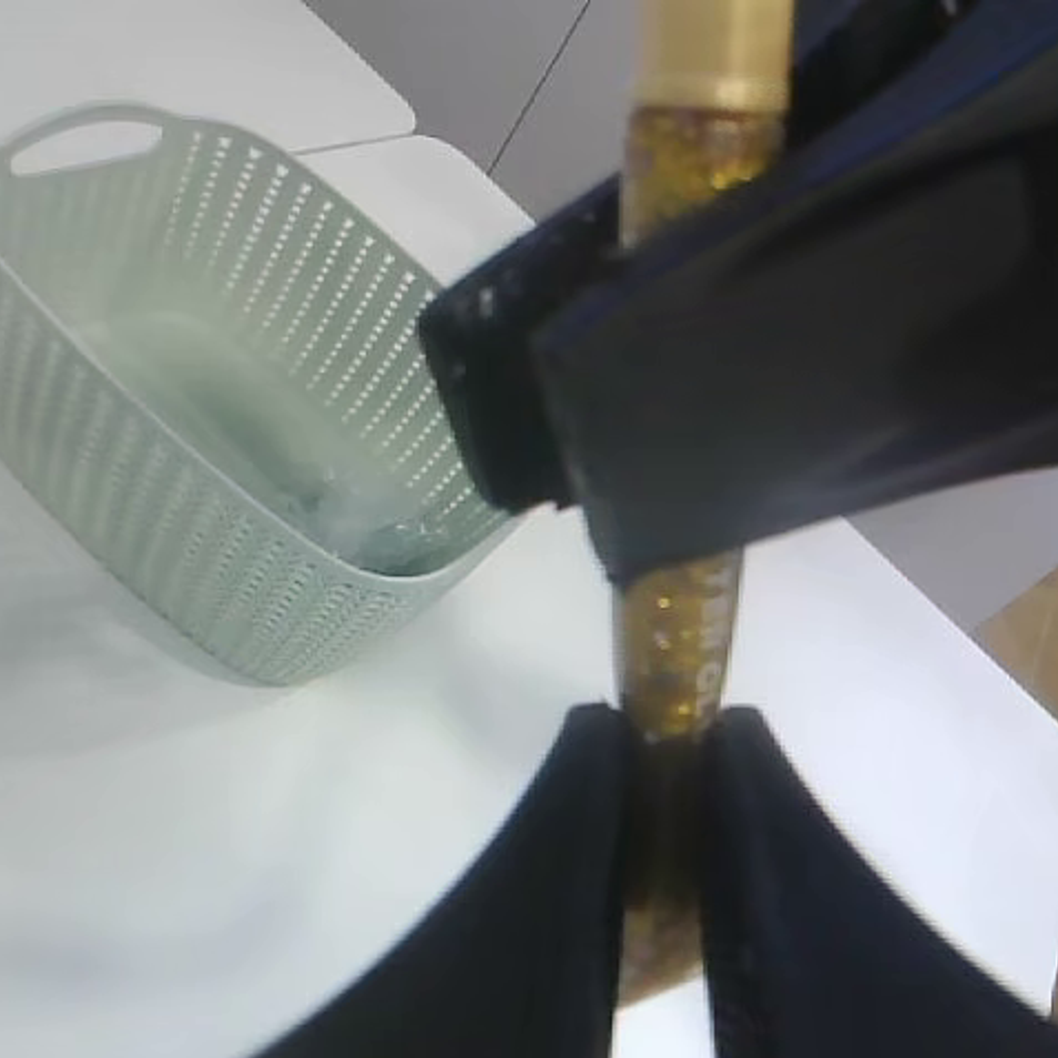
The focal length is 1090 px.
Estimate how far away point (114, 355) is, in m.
0.46
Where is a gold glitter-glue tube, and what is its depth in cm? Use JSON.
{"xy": [715, 56], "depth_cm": 8.6}
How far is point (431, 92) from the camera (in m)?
1.27
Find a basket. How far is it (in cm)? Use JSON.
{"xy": [196, 253], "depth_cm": 47.7}
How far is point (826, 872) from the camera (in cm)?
8.4
